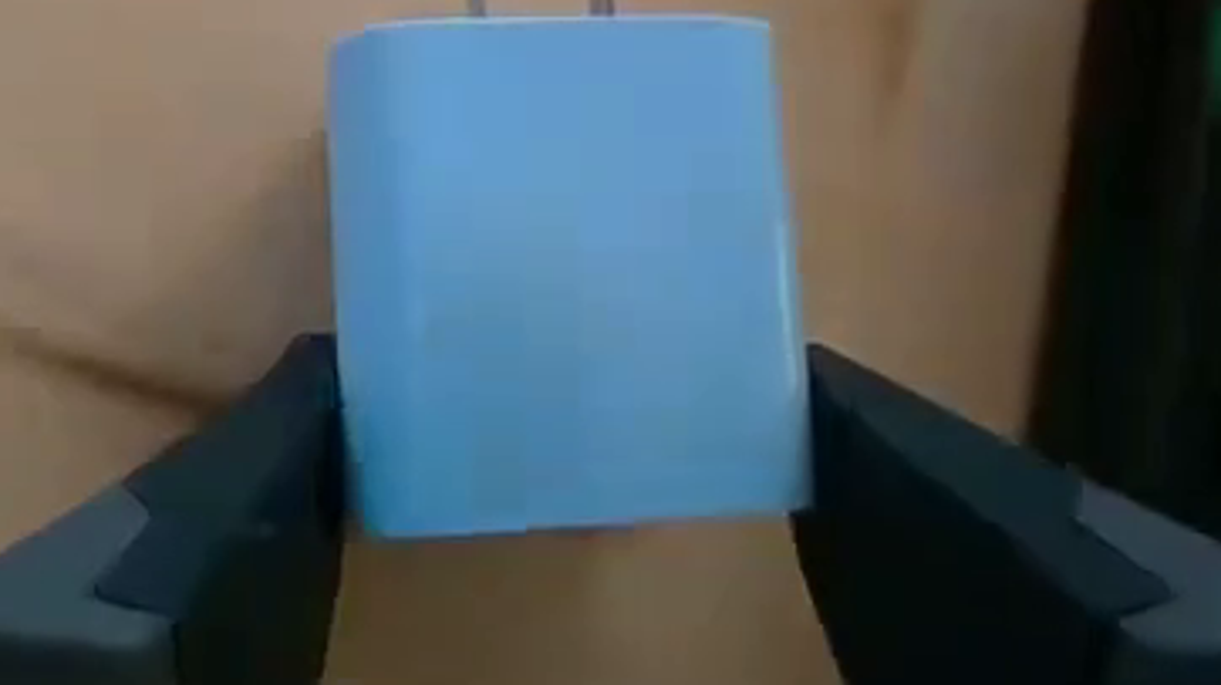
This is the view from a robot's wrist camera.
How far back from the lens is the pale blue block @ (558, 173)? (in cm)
8.7 cm, roughly.
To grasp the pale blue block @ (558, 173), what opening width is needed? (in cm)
Somewhere near 3.7 cm.
